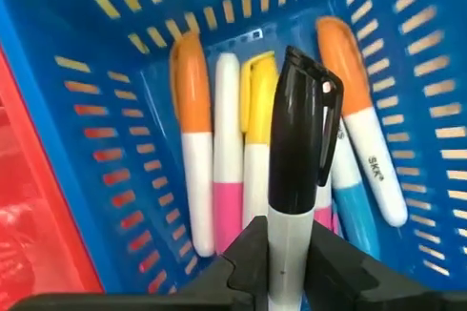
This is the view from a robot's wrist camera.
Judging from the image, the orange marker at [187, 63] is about 3 inches long.
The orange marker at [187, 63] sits 5 inches from the camera.
